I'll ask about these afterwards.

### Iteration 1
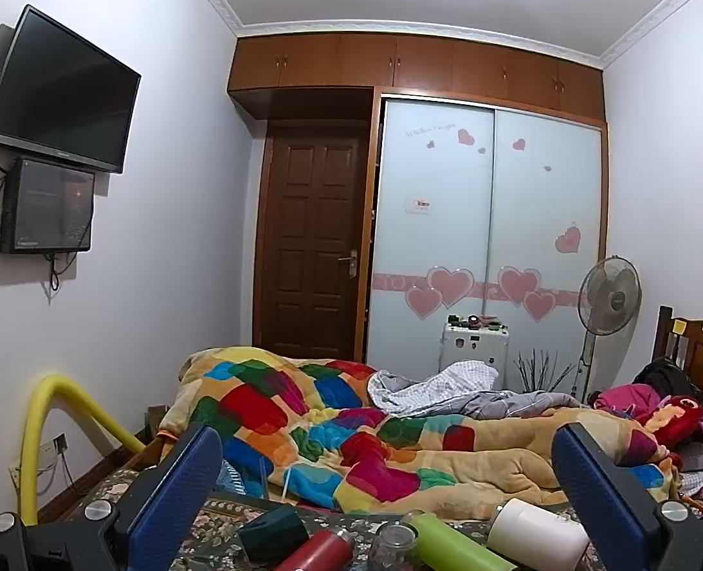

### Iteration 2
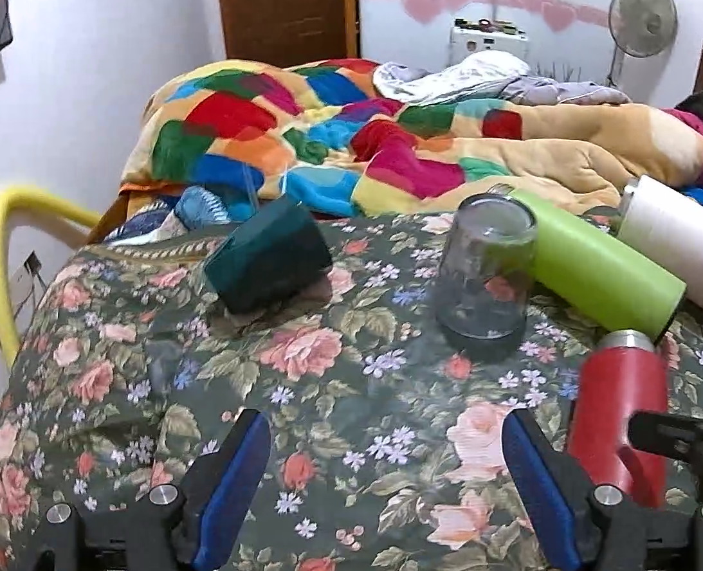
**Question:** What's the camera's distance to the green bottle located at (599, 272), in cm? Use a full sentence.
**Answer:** The camera's distance to the green bottle located at (599, 272) comes out to 24 cm.

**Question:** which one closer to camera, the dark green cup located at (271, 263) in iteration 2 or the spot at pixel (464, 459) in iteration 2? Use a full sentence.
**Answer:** For the dark green cup located at (271, 263) in iteration 2 versus the spot at pixel (464, 459) in iteration 2, closer to the camera is the spot at pixel (464, 459) in iteration 2.

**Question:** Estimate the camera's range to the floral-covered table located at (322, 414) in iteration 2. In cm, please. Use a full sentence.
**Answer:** The scene depth at the floral-covered table located at (322, 414) in iteration 2 is 24 cm.

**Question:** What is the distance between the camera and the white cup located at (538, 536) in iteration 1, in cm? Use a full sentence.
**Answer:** In camera coordinates, the white cup located at (538, 536) in iteration 1 has a depth of 39 cm.

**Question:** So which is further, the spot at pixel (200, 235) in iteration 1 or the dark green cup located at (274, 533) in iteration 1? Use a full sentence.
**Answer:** Between the spot at pixel (200, 235) in iteration 1 and the dark green cup located at (274, 533) in iteration 1, the more distant from the lens is the spot at pixel (200, 235) in iteration 1.

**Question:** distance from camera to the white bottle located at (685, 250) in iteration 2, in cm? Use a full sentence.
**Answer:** The white bottle located at (685, 250) in iteration 2 sits 24 cm from the camera.

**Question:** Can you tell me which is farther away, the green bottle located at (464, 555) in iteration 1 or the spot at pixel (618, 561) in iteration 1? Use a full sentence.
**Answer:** Comparing the spot at pixel (618, 561) in iteration 1 and the green bottle located at (464, 555) in iteration 1, the more distant object is the green bottle located at (464, 555) in iteration 1.

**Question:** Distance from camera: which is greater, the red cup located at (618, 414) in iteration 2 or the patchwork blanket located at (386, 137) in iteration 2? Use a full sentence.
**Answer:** Of the pair the red cup located at (618, 414) in iteration 2 and the patchwork blanket located at (386, 137) in iteration 2, the one farther out is the patchwork blanket.

